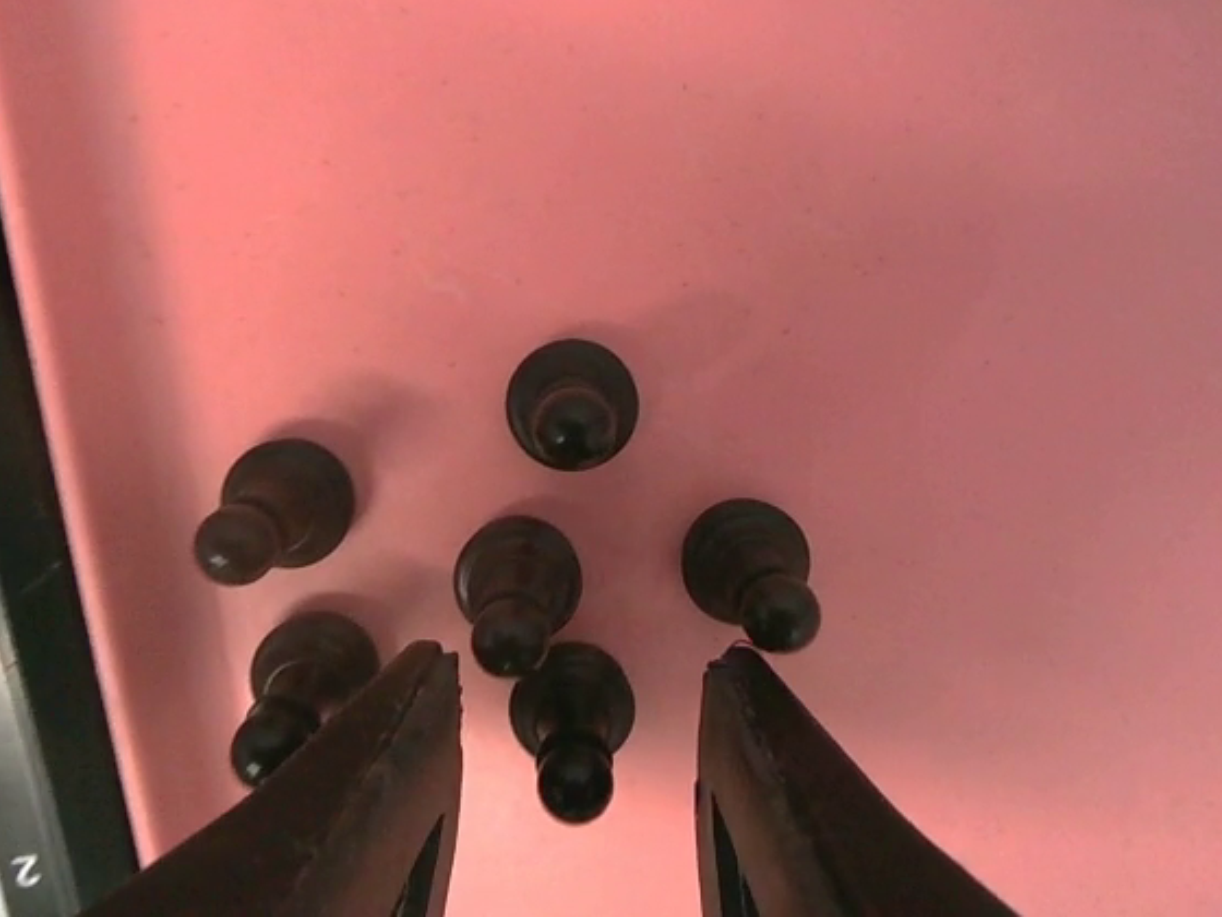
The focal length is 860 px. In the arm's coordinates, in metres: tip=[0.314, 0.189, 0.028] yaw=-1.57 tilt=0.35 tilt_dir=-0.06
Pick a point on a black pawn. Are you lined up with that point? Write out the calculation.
Black pawn: pixel (745, 562)
Spot straight below the gripper: (587, 663)
Error right in the image ≈ 0.017 m
Error up in the image ≈ 0.014 m
Image right, in the arm's axes = (cos(yaw), sin(yaw)) = (cos(-1.57), sin(-1.57)) = (0.001, -1.000)
Image up, in the arm's axes = (-sin(yaw), cos(yaw)) = (1.000, 0.001)
Move = error right · image right + error up · image up = 0.017 · (0.001, -1.000) + 0.014 · (1.000, 0.001) = (0.014, -0.017) m
Goal = tip + move = (0.314, 0.189) + (0.014, -0.017) = (0.328, 0.172) m
Length of the move = √(0.014² + (-0.017)²) = 0.022 m
Lined up (within 0.02 m)? 0.022 ≥ 0.02, so no
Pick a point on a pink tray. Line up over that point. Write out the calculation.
Pink tray: pixel (895, 158)
Spot straight below the gripper: (587, 663)
Error right in the image ≈ 0.036 m
Error up in the image ≈ 0.061 m
Image right, in the arm's axes = (cos(yaw), sin(yaw)) = (cos(-1.57), sin(-1.57)) = (0.001, -1.000)
Image up, in the arm's axes = (-sin(yaw), cos(yaw)) = (1.000, 0.001)
Move = error right · image right + error up · image up = 0.036 · (0.001, -1.000) + 0.061 · (1.000, 0.001) = (0.061, -0.036) m
Goal = tip + move = (0.314, 0.189) + (0.061, -0.036) = (0.375, 0.153) m
Length of the move = √(0.061² + (-0.036)²) = 0.071 m
Already lined up (within 0.02 m)? 0.071 ≥ 0.02, so no
